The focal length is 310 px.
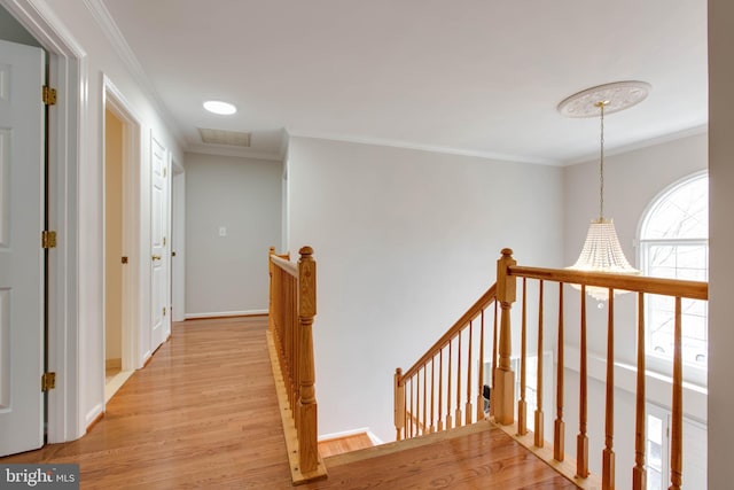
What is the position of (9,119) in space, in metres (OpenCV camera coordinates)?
(-1.63, -0.57, 1.40)

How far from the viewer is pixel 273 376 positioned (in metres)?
2.33

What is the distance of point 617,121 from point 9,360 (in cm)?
486

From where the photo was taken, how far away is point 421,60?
206 centimetres

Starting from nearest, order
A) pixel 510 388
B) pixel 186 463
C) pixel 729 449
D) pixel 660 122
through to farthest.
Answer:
pixel 729 449
pixel 186 463
pixel 510 388
pixel 660 122

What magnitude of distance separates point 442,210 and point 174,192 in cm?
341

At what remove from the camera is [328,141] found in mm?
3504

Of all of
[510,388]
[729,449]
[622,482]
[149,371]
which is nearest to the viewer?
[729,449]

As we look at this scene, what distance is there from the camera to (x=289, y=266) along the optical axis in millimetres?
1589

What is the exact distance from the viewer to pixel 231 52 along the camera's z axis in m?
1.99

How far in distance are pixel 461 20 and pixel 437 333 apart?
3362 mm

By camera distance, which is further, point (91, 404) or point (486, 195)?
point (486, 195)

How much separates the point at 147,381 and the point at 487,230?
13.4 feet

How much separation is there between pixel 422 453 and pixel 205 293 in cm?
363

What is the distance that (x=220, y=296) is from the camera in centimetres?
421

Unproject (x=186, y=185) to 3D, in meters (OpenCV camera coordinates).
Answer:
(-2.38, -0.79, 4.06)

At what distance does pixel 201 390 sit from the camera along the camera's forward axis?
2139 millimetres

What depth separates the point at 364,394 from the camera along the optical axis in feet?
11.9

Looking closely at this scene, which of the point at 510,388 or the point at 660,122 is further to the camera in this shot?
the point at 660,122

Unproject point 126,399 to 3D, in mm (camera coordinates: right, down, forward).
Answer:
(-1552, 1000, 1992)

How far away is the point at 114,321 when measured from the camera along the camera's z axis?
260cm

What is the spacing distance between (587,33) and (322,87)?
177 cm
